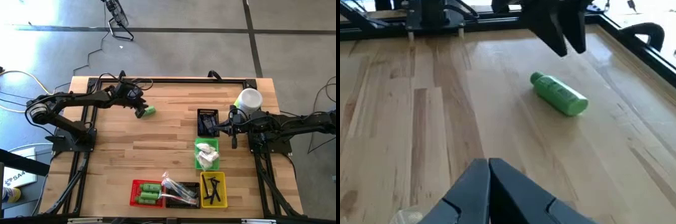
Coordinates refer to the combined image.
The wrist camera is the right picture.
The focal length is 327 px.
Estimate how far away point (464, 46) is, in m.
0.656
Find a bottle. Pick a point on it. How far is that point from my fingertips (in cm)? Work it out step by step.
Where the fingertips would meet: pixel (492, 168), depth ≈ 10.9 cm
Bottle: pixel (558, 92), depth ≈ 46.0 cm
Forward = object depth - fingertip depth = 46.0 - 10.9 = 35.1 cm
Right of the fingertips ≈ 12.7 cm
Down from the fingertips ≈ -4.7 cm
Straight-line distance = √(forward² + right² + down²) = √(35.1² + 12.7² + (-4.7)²) = 37.6 cm
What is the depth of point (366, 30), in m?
0.697
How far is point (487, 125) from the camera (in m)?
0.444
